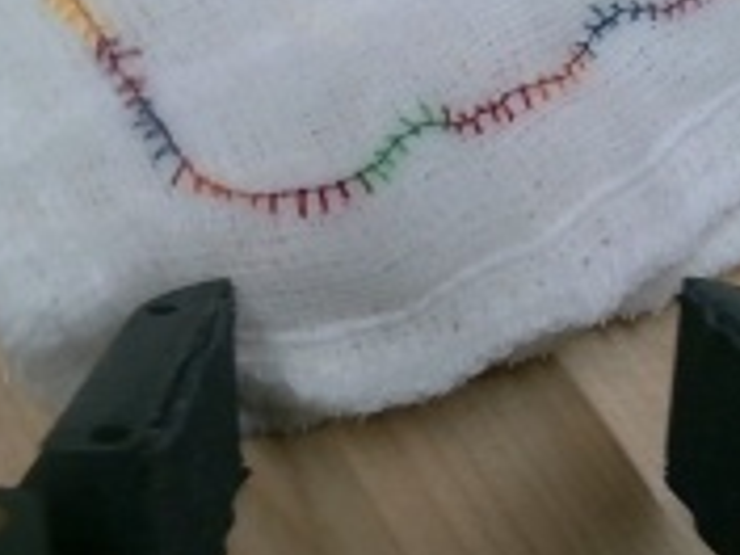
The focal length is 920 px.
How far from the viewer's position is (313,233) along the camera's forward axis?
0.113 m

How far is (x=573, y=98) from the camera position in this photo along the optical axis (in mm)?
124

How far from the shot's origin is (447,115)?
0.121 meters

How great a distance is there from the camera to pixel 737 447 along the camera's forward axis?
8.0 cm

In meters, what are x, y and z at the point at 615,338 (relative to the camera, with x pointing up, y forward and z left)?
(-0.008, 0.119, -0.032)

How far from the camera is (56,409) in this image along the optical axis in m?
0.096

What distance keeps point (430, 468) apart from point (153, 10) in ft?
0.212

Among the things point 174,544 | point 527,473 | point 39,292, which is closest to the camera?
point 174,544

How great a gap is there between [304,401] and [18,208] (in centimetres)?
3.9

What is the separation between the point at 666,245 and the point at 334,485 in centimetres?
5.3

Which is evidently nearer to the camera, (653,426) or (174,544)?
(174,544)

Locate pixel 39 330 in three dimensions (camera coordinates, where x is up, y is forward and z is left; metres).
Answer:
(-0.005, 0.090, 0.032)

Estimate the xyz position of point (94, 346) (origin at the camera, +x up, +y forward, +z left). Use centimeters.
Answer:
(-0.7, 9.0, 2.7)

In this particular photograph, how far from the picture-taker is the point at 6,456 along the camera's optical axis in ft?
0.344

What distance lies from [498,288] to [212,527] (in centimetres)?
5.2

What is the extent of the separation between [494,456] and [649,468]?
0.020 metres

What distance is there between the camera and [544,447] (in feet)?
0.368

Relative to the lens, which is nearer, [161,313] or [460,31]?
[161,313]

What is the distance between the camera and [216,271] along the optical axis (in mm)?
94

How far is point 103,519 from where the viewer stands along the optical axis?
0.064 meters

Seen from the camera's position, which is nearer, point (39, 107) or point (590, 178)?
point (39, 107)

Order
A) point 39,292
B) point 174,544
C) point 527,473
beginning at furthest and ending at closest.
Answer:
point 527,473 → point 39,292 → point 174,544

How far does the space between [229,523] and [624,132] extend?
0.074 meters
